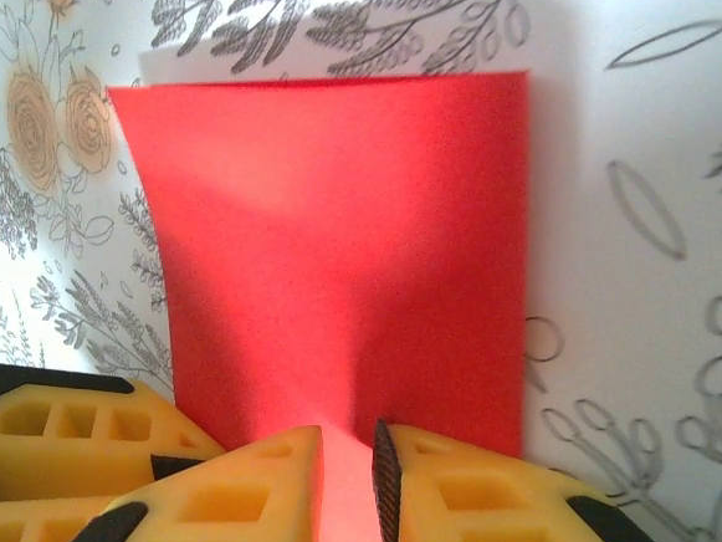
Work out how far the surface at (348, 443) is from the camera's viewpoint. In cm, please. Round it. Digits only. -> 10
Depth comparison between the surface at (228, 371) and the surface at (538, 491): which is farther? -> surface at (228, 371)
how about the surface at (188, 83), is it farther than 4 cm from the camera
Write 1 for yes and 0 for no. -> 1
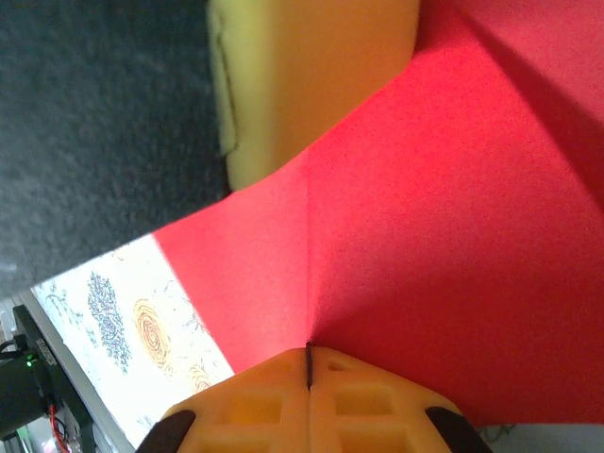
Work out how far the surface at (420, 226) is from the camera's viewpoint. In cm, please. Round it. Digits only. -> 7
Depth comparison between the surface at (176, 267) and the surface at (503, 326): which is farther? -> surface at (176, 267)
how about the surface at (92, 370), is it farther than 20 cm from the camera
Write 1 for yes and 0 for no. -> 1
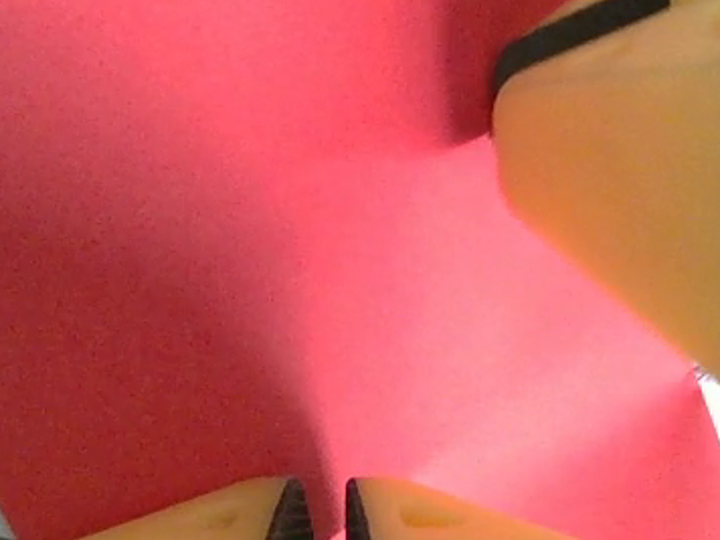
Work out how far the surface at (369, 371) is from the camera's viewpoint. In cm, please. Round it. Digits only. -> 10
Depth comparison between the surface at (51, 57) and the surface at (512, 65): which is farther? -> surface at (512, 65)
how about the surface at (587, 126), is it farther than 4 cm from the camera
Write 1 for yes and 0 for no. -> 1
